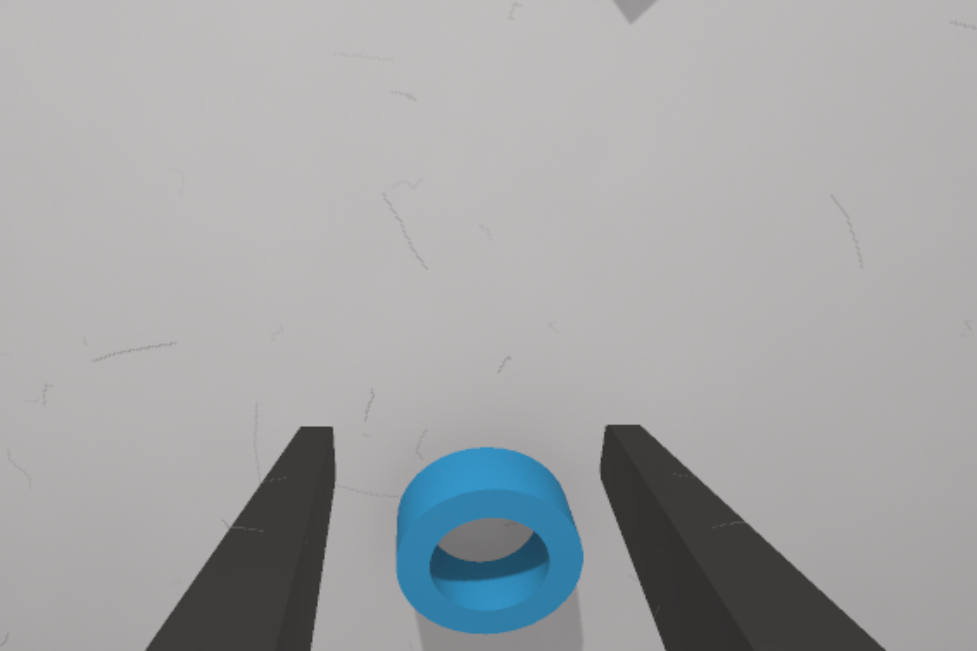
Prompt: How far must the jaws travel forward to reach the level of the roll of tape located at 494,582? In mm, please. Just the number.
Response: 60

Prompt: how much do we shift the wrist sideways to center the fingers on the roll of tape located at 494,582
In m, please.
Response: 0.015 to the right

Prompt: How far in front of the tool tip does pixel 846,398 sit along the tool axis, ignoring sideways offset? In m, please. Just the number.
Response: 0.069

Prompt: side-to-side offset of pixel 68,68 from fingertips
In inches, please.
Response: 3.2 to the left

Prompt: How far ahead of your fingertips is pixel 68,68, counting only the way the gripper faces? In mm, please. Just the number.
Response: 68

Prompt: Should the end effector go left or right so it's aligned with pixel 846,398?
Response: right

